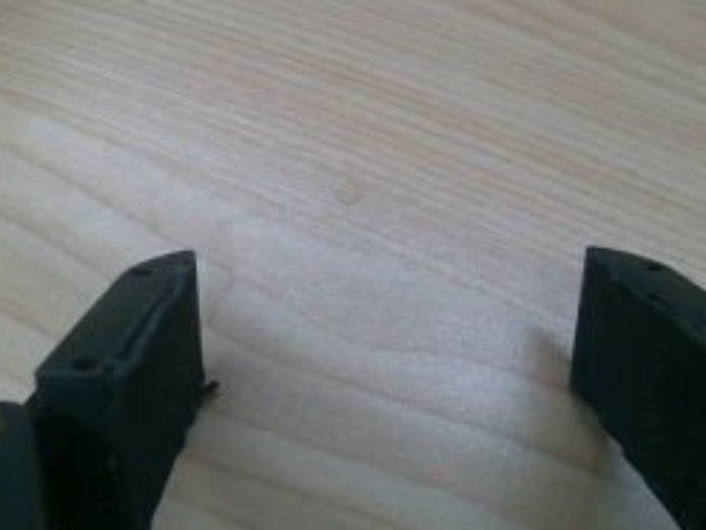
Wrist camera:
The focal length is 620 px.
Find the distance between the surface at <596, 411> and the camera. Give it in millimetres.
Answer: 100
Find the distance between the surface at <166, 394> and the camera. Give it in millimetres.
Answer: 75
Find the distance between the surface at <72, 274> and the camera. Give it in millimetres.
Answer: 115
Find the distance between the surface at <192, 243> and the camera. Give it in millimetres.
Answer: 118
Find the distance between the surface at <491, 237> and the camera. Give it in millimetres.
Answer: 120
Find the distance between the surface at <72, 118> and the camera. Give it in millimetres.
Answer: 133
